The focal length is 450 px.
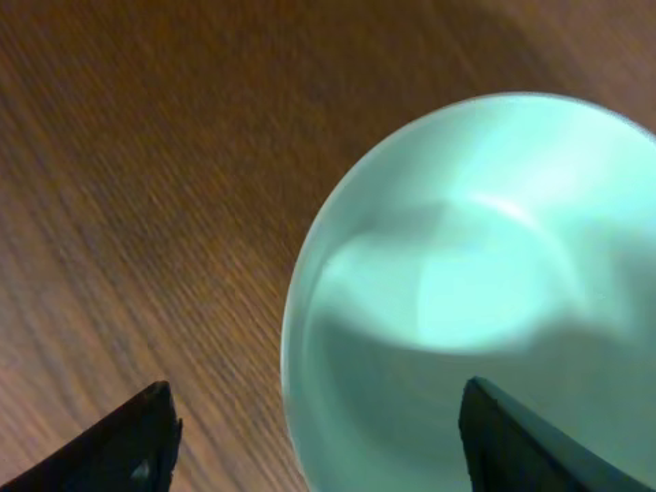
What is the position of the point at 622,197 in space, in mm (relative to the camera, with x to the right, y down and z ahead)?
(84, -14, 127)

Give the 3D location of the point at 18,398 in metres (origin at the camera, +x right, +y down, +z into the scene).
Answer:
(-0.092, 0.045, 0.130)

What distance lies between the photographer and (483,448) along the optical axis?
85mm

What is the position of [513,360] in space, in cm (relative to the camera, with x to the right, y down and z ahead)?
(6.3, 3.9, 15.2)

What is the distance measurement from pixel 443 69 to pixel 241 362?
12.7 centimetres

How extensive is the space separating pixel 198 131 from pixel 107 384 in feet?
0.28

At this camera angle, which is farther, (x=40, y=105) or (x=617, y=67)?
(x=617, y=67)

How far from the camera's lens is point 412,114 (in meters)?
0.16

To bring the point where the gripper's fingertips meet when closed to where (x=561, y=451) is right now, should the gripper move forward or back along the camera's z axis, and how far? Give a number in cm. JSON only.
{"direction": "back", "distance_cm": 3.2}

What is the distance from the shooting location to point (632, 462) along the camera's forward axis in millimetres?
126

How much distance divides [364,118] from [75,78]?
0.10m

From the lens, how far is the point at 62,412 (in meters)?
0.13

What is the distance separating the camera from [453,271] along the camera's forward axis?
155 millimetres

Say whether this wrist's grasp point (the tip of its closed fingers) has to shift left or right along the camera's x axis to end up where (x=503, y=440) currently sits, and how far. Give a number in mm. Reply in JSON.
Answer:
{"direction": "right", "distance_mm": 32}

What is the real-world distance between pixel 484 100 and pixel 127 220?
11.2 cm

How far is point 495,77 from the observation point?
167mm

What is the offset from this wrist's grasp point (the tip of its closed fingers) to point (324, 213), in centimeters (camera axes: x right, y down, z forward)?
(0.1, -4.1, 0.6)

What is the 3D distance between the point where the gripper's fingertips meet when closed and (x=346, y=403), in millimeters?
49

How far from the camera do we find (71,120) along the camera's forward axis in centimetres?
14.4

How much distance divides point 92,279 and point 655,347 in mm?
172

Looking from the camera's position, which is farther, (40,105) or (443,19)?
(443,19)

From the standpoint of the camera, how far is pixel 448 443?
146 mm

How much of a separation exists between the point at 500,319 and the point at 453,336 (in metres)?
0.02

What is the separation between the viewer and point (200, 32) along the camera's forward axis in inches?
6.02
